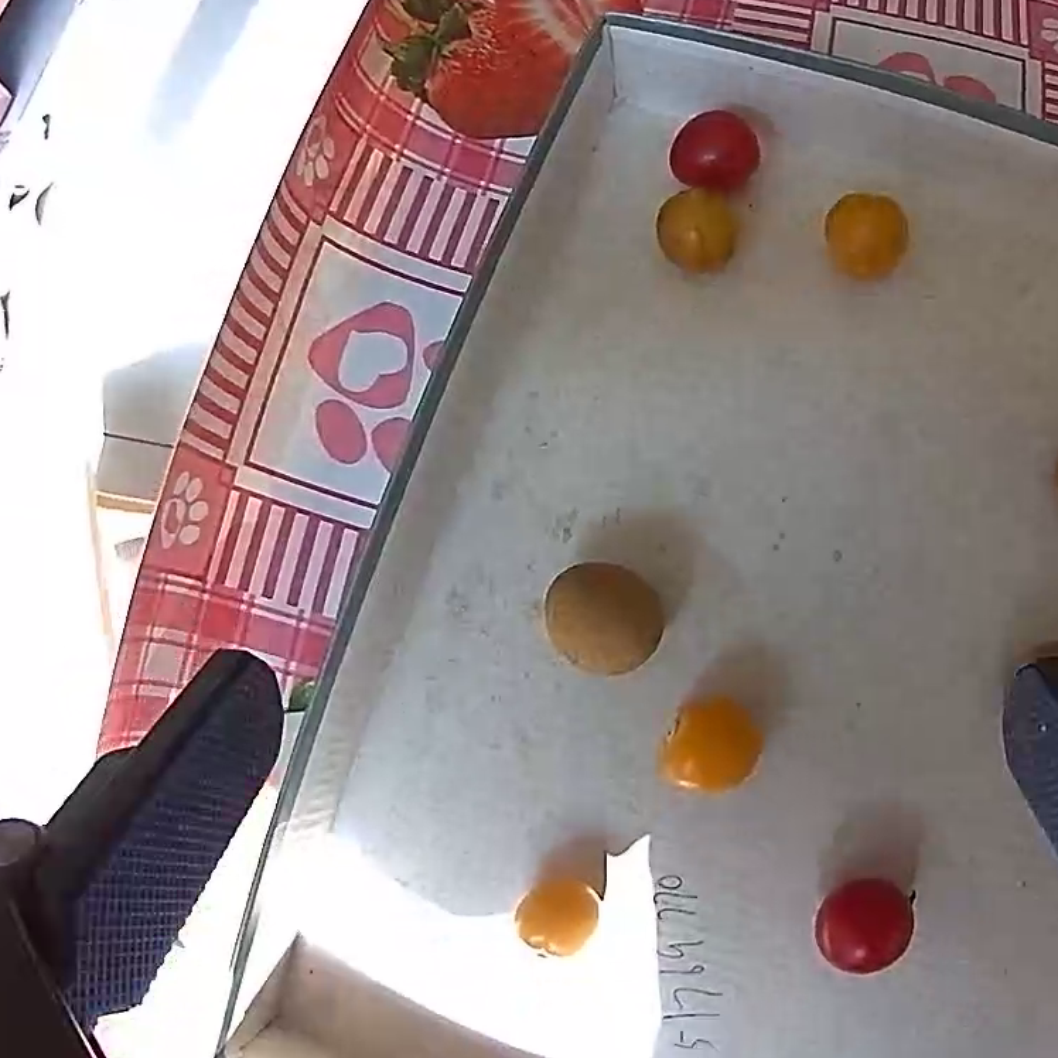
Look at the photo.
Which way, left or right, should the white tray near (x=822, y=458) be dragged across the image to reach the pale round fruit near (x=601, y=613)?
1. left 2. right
1
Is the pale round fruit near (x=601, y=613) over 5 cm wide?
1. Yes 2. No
2
